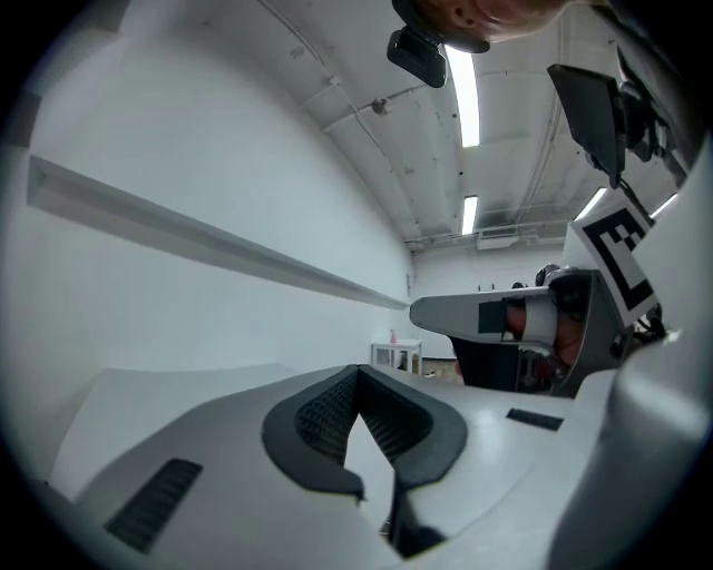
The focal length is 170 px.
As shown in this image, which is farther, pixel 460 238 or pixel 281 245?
pixel 460 238

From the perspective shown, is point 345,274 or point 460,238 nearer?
point 345,274

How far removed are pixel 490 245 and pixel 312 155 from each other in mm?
4077

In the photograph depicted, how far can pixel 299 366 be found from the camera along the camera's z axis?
1.267m

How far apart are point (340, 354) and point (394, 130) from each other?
2779 mm

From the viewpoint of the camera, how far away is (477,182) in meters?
2.297

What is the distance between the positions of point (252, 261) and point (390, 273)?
7.250 feet

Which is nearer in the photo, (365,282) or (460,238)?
(365,282)

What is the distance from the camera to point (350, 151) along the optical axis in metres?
1.827

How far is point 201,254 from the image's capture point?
2.423 feet

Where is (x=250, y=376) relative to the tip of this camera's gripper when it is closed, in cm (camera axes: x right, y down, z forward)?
(-60.2, 46.4, 66.9)

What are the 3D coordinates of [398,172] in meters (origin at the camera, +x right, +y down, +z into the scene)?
(0.653, -1.762, 2.292)

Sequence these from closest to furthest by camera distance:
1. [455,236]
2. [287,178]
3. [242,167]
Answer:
[242,167]
[287,178]
[455,236]

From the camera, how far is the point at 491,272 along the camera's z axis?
132.59 inches

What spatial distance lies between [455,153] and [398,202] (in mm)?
1210

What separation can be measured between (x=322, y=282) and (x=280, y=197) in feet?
2.768

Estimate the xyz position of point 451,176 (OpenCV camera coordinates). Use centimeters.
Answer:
(157.3, -179.2, 227.1)

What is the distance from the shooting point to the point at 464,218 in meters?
2.487

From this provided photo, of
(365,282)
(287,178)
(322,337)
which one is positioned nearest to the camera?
(287,178)

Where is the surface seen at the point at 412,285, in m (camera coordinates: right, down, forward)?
(1.437, 0.022, 4.154)

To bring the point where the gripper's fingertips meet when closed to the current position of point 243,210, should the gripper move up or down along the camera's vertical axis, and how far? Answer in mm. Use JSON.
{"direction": "up", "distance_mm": 480}

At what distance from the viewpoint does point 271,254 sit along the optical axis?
3.478ft

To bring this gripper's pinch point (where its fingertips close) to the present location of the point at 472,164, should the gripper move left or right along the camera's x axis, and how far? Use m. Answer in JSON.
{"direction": "right", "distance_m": 1.825}

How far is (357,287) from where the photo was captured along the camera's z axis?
6.544 feet

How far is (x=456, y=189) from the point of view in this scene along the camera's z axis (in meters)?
2.525

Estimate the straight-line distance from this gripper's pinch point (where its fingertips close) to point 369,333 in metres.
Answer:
2.317

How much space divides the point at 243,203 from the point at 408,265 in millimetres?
3664
